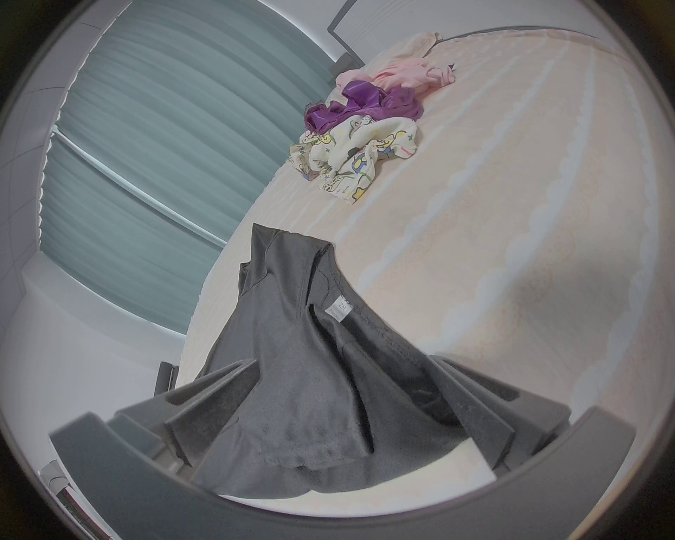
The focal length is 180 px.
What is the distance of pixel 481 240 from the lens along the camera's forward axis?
0.10 m

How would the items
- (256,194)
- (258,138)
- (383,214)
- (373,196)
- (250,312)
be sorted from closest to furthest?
(383,214) → (373,196) → (250,312) → (258,138) → (256,194)

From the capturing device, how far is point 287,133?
1.20 m

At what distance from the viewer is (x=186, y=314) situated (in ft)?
5.86

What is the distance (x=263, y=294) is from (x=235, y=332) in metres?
0.10

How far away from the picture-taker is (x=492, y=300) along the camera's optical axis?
0.08m

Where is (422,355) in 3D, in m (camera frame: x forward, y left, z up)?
(0.096, -0.050, -0.050)

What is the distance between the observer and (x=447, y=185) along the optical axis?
13.6 centimetres

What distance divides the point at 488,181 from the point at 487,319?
108 millimetres

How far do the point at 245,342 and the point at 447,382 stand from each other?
271 mm

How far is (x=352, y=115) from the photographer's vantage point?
233 mm

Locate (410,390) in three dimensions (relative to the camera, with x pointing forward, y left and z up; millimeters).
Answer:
(87, -41, -67)

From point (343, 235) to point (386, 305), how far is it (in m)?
0.10

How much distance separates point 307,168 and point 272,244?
19.5 centimetres

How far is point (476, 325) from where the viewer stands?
0.273 feet

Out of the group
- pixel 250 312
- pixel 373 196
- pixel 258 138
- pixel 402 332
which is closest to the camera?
pixel 402 332

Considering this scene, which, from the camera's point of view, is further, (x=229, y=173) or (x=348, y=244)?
(x=229, y=173)

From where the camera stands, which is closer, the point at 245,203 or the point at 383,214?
the point at 383,214

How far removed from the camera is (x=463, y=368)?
0.245ft

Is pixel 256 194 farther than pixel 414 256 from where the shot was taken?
Yes

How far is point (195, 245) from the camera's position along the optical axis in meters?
1.42

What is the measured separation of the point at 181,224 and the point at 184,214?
0.10m

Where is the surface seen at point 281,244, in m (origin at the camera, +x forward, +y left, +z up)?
(0.282, 0.089, 0.041)
